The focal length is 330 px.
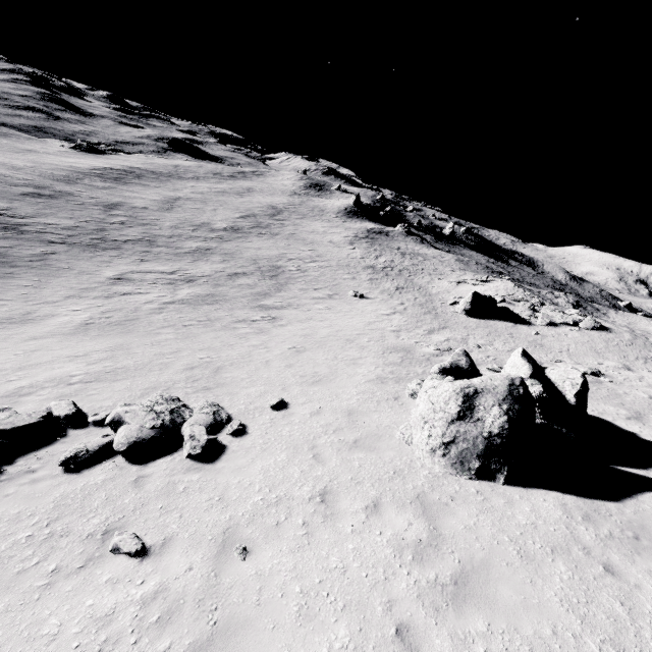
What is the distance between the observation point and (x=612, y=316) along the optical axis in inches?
1470

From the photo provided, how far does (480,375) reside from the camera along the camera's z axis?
11.1 metres

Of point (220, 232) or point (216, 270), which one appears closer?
point (216, 270)

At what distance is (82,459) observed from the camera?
25.5 ft

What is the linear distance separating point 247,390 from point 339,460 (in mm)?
5044

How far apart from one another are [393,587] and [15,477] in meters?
8.29

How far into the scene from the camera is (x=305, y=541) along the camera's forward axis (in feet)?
20.1

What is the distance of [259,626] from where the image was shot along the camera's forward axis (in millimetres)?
4723

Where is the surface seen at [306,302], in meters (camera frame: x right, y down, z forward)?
(-1.69, -2.04, 27.81)

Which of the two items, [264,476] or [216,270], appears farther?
[216,270]

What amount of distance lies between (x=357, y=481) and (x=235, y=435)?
3.74m

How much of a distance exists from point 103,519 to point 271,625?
13.0ft

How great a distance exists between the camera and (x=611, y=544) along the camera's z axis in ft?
21.2

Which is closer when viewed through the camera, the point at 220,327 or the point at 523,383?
the point at 523,383

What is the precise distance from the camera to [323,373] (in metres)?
14.3

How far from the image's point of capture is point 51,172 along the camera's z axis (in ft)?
170

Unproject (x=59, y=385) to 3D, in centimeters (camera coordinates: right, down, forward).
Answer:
(-925, 207, 1132)

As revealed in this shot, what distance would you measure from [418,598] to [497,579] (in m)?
1.53

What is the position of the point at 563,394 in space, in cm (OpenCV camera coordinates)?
(742, 215, 1017)

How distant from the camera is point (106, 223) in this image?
36844 millimetres

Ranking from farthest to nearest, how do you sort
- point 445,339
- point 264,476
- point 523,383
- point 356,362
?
point 445,339 → point 356,362 → point 523,383 → point 264,476

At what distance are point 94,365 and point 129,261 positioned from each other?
19.6 m

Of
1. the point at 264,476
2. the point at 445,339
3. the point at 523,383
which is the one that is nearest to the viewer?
the point at 264,476
